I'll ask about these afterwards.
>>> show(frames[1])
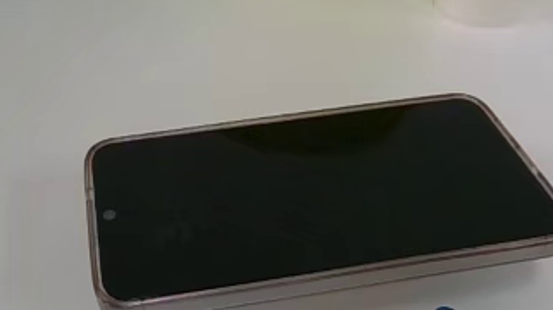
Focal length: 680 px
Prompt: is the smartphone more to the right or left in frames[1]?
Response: Right

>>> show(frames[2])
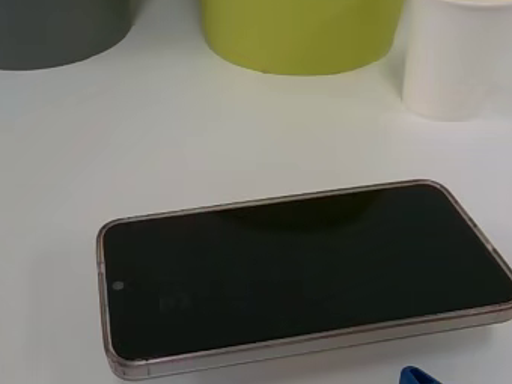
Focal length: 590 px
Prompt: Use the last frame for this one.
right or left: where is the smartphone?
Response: Left

